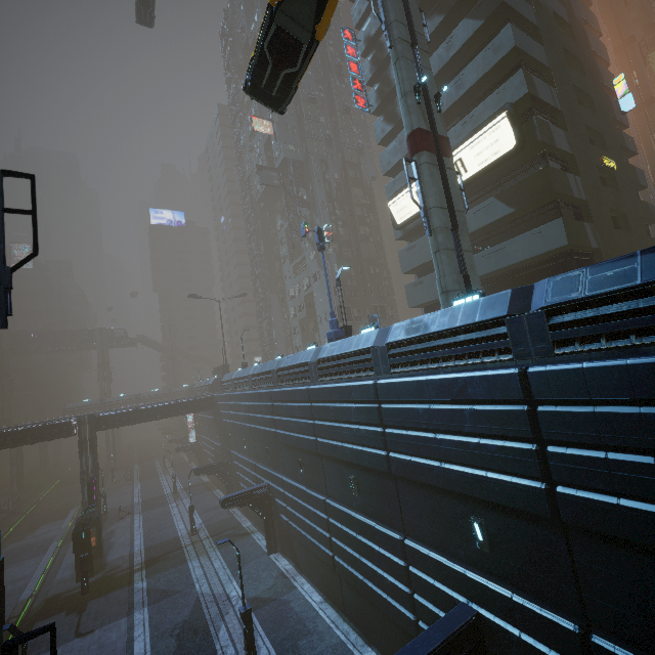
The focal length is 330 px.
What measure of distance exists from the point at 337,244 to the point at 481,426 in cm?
3806

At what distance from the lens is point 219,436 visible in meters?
39.9

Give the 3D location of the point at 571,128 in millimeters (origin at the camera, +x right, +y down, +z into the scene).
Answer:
(15325, -12498, 20562)

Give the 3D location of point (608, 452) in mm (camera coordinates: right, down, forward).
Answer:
(5891, 2629, 6867)

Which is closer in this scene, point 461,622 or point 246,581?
point 461,622

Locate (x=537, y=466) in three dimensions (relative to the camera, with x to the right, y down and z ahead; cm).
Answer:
(515, 340, 802)

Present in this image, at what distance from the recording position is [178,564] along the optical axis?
24.9 meters

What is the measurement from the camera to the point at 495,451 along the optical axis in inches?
352

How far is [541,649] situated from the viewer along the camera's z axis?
8258 millimetres

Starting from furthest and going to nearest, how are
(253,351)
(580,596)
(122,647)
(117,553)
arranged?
1. (253,351)
2. (117,553)
3. (122,647)
4. (580,596)

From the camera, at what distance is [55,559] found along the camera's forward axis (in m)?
31.5

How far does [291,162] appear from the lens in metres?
45.0

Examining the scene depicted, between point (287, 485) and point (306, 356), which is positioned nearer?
point (306, 356)

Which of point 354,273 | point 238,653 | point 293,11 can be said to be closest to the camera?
point 293,11

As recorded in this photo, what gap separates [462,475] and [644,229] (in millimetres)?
26430

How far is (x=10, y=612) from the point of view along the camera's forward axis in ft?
78.8

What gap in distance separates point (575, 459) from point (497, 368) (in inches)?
106

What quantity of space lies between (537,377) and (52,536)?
5238 centimetres

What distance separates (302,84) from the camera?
46.9 m

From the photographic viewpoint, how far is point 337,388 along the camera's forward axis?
51.5 feet

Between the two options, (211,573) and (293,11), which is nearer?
(293,11)

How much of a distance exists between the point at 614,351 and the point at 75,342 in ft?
298

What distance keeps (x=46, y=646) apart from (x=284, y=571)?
527 inches
